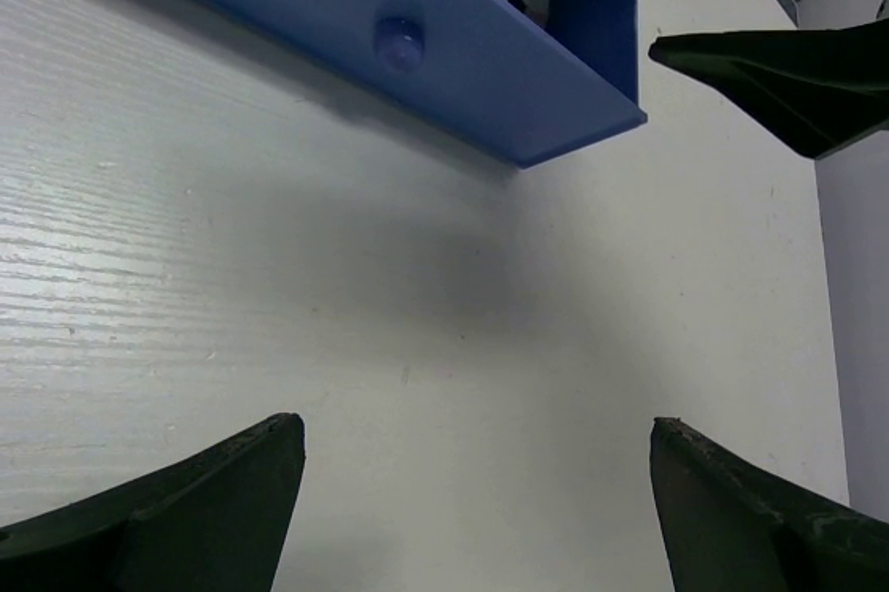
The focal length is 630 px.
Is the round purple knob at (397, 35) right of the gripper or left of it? My answer: left.
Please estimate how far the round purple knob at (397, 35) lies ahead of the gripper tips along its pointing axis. 0.151 m.
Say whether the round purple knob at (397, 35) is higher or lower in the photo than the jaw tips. In the photo, the round purple knob at (397, 35) appears higher than the jaw tips.
